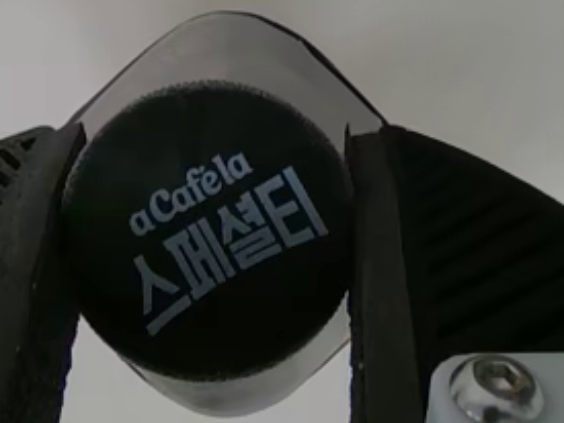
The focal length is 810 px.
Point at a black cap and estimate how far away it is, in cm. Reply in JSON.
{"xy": [208, 202], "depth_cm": 9.6}
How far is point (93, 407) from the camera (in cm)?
27.7
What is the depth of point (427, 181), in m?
0.100
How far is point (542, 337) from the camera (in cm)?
7.6
